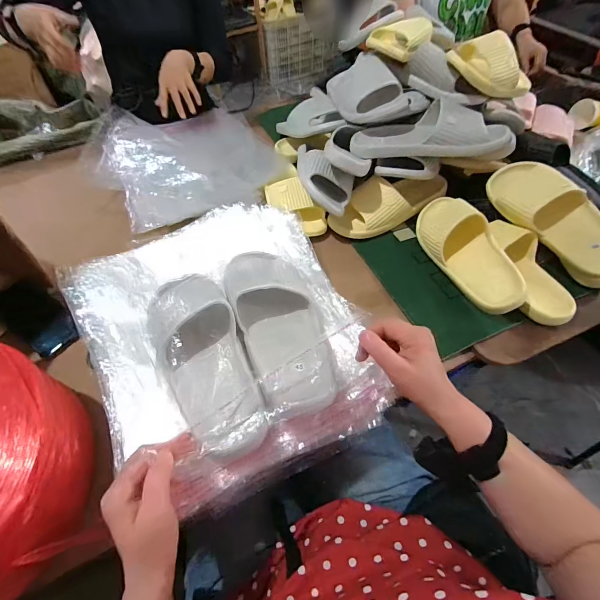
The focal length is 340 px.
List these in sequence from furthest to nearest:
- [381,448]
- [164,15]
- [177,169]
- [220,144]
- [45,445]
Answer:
[164,15] > [220,144] > [177,169] > [381,448] > [45,445]

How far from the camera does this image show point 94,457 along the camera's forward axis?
0.459 meters

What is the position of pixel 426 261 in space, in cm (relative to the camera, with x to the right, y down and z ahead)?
(23.5, -7.1, 63.2)

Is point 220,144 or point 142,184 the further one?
point 220,144

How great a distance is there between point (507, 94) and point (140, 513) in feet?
2.890

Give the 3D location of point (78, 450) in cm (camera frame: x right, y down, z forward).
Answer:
(-27.6, 18.7, 42.3)

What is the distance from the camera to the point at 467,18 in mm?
1210

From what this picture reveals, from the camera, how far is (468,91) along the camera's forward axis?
652mm

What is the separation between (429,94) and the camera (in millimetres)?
670

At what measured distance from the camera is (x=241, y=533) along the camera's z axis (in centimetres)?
47.4

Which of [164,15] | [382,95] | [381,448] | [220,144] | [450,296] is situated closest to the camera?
[381,448]

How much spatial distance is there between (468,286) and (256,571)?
1.719 feet

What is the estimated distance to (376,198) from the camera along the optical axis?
2.207 feet

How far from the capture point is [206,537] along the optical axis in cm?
48.3

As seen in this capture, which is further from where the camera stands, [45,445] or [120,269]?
[120,269]

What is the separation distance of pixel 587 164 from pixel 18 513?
1254 mm

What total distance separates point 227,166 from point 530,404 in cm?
131.6

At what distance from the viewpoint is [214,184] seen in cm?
73.9

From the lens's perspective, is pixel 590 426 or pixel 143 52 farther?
pixel 590 426

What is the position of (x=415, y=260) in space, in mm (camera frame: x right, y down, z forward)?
(219, -75, 645)

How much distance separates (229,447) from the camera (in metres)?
0.360

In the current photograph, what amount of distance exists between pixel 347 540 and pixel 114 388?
0.344m

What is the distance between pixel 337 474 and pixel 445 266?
15.43 inches
